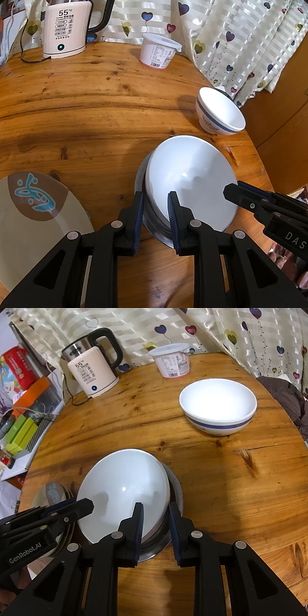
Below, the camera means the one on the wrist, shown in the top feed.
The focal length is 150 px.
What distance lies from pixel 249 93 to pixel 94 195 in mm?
1013

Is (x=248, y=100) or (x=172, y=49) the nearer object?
(x=172, y=49)

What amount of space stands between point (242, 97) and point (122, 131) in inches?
37.19

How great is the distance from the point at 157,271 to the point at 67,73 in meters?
0.398

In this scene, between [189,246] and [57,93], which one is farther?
[57,93]

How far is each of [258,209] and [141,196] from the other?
10.5 centimetres

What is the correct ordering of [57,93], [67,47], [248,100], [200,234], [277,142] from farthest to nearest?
[248,100]
[277,142]
[67,47]
[57,93]
[200,234]

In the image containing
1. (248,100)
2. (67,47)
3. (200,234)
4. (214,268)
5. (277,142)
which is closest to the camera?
(214,268)

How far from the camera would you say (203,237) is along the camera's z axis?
64mm

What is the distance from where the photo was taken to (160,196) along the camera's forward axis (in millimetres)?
144

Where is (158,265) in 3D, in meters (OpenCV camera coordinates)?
(0.005, 0.129, 0.133)

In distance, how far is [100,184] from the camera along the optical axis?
164mm

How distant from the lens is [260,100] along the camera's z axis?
2.466 feet

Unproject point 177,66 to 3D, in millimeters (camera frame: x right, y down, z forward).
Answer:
(81, -305, 438)

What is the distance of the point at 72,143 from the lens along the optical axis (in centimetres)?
17.9

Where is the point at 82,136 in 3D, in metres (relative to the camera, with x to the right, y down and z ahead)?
(-0.101, -0.025, 0.189)

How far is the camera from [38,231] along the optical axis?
0.320ft

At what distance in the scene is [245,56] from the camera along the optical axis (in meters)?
0.589

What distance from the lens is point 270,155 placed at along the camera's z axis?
29.40 inches

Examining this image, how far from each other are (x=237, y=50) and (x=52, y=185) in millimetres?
986

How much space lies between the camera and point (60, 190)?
4.54 inches

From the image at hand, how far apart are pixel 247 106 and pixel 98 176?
108.1 cm

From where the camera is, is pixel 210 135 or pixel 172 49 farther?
pixel 172 49
